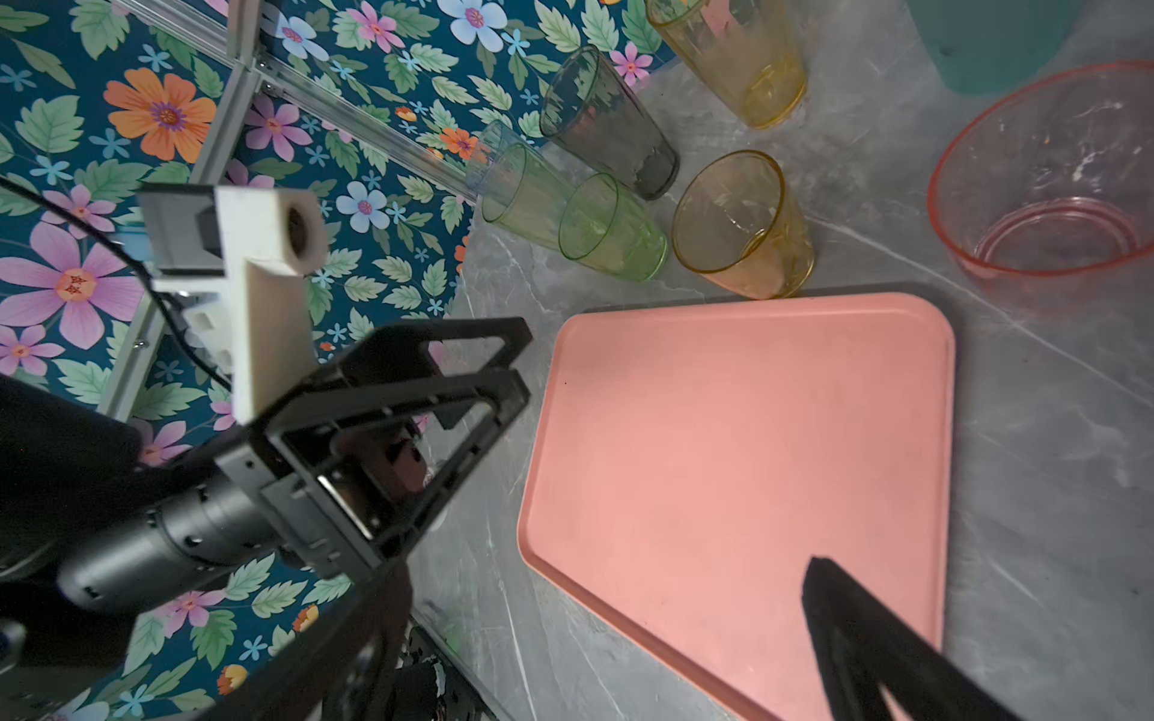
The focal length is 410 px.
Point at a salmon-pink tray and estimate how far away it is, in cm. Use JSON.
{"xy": [743, 434], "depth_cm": 31.9}
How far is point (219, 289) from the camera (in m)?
0.153
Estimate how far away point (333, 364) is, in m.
0.180
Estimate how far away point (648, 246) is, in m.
0.399
